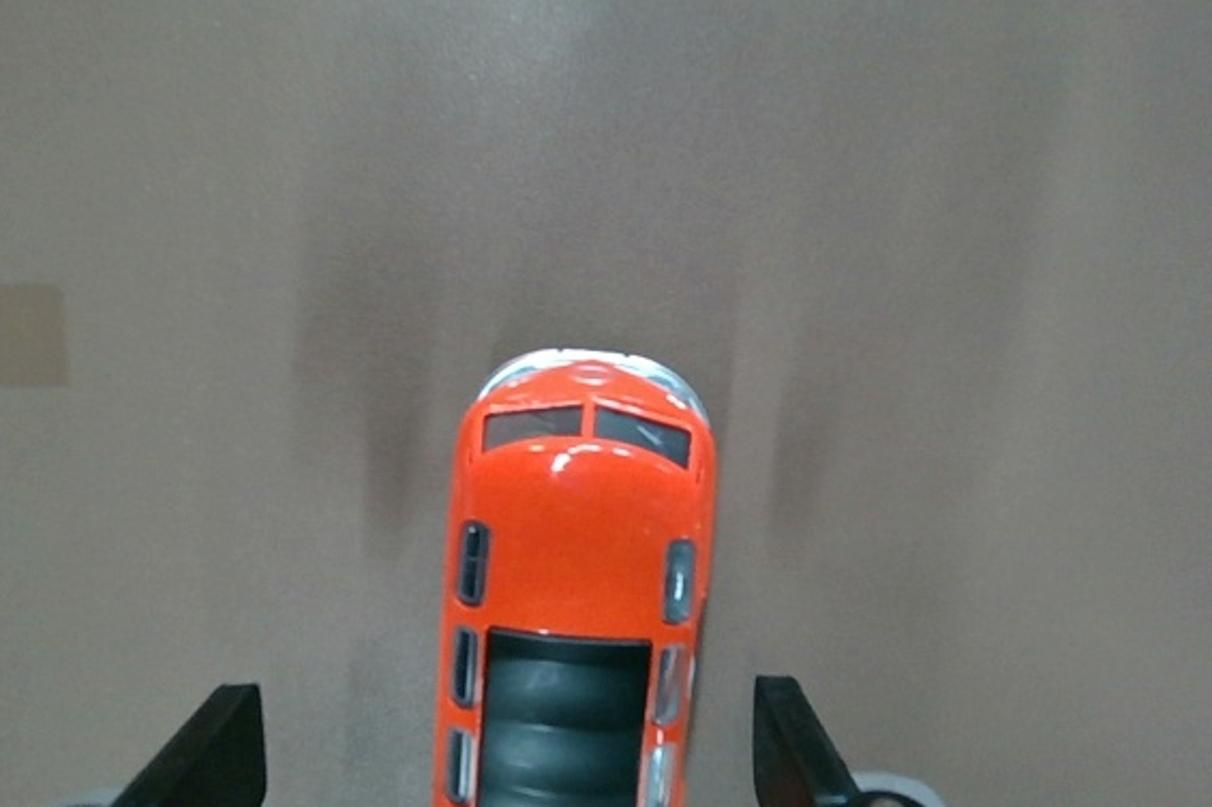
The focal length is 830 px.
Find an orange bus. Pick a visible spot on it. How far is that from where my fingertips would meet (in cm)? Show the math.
Where the fingertips would meet: pixel (513, 697), depth ≈ 16.4 cm
Orange bus: pixel (585, 454), depth ≈ 13.6 cm
Ahead = object depth - fingertip depth = 13.6 - 16.4 = -2.8 cm
Right of the fingertips ≈ 1.4 cm
Down from the fingertips ≈ -5.1 cm
Straight-line distance = sqrt(ahead^2 + right^2 + down^2) = sqrt((-2.8)^2 + 1.4^2 + (-5.1)^2) = 6.0 cm
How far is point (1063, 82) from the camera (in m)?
0.175
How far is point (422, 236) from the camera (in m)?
0.184
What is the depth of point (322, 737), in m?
0.197
